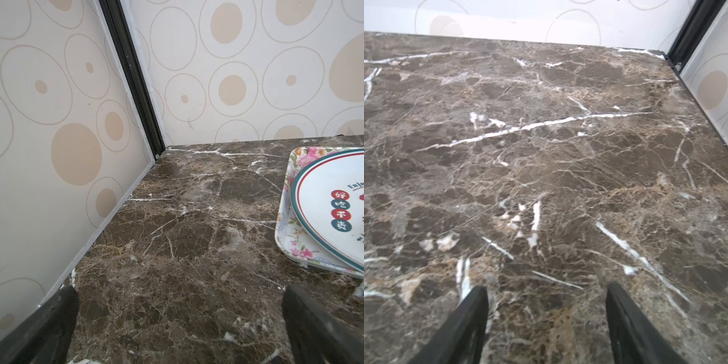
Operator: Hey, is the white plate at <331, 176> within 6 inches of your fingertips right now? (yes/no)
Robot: no
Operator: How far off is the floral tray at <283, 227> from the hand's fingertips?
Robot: ~7.6 inches
